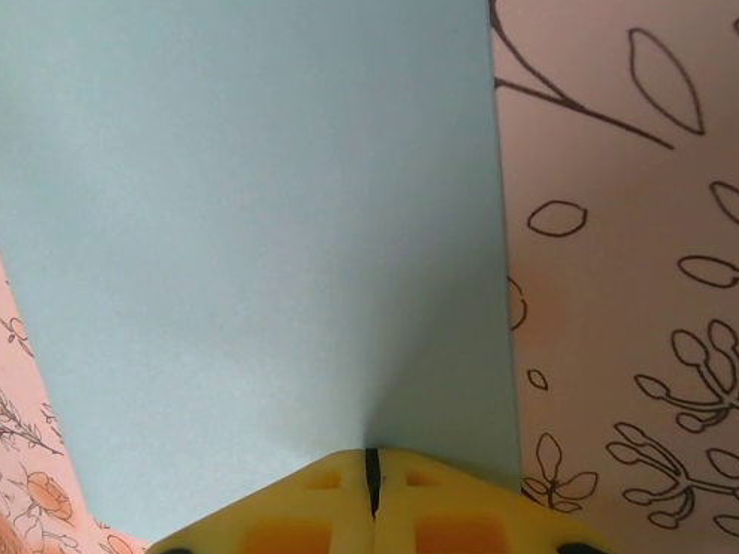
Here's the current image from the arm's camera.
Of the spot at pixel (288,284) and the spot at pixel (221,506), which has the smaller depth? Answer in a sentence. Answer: The spot at pixel (288,284) sits closer.
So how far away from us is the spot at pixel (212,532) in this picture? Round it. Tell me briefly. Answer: Looks like 3 inches.
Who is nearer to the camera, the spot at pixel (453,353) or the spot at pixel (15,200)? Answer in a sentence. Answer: It's the spot at pixel (453,353).
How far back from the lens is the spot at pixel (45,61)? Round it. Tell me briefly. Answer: About 4 inches.
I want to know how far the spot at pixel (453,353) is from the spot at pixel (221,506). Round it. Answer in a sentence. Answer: I'd say 3 inches.
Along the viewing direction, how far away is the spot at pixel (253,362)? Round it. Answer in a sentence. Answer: The depth is 4 inches.
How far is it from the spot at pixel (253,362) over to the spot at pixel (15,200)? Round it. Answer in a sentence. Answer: That's roughly 2 inches.
